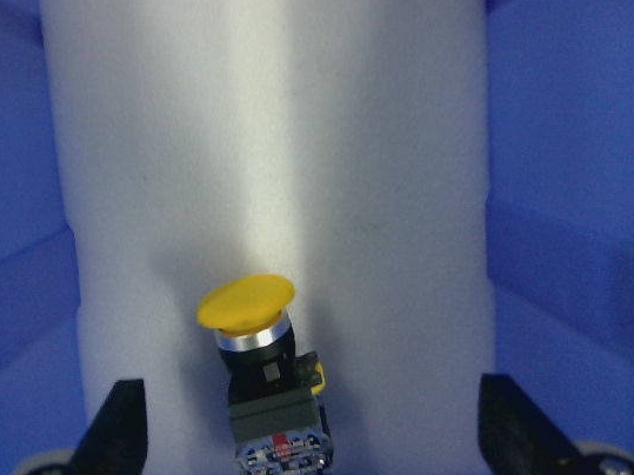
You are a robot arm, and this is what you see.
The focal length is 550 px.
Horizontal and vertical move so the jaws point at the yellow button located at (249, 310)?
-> 0.019 m to the left; 0.009 m up
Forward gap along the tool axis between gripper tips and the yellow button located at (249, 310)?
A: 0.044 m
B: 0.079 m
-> A
